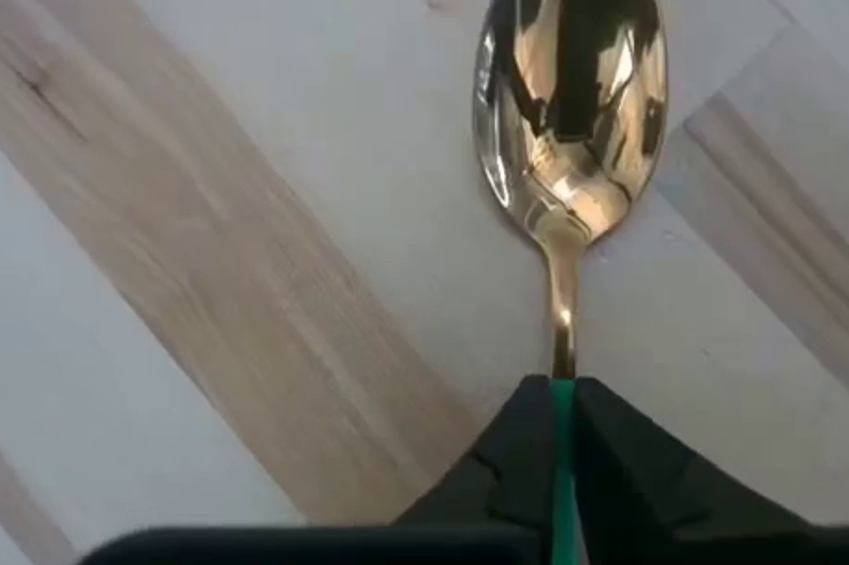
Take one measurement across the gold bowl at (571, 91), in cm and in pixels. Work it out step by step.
Real size ≈ 2.9 cm
Edge pixels: (482, 170), (653, 170)
Size in the image = 653 − 482 = 171 px
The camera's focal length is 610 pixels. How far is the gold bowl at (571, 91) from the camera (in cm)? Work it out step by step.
Depth = focal length × real size ÷ size in the image = 610 × 2.9 ÷ 171 = 10.3 cm
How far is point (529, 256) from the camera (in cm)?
11.3
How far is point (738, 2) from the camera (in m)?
0.11
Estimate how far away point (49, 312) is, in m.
0.12
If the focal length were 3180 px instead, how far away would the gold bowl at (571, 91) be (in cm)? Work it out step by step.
Depth = focal length × real size ÷ size in the image = 3180 × 2.9 ÷ 171 = 53.9 cm
